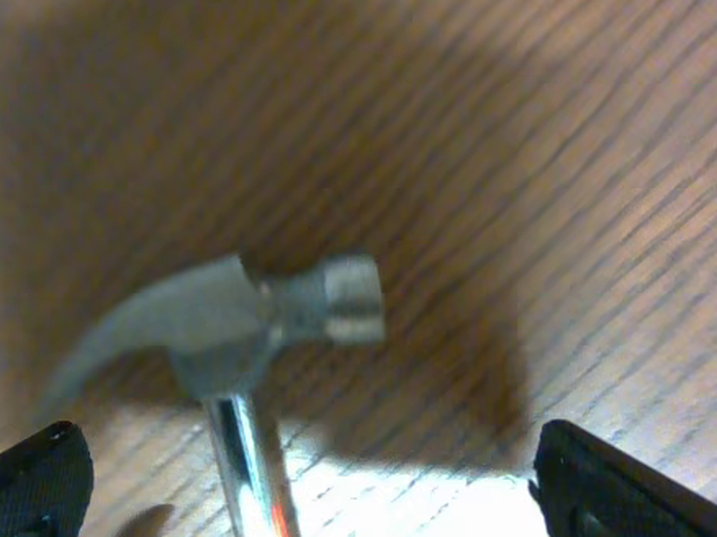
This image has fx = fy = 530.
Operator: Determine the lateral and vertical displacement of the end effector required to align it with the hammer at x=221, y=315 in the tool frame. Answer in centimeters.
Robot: Shift 1.5 cm left and 2.2 cm up.
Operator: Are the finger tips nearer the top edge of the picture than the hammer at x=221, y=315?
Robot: No.
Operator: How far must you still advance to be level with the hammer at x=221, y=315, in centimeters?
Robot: 1.5 cm from the fingertips.
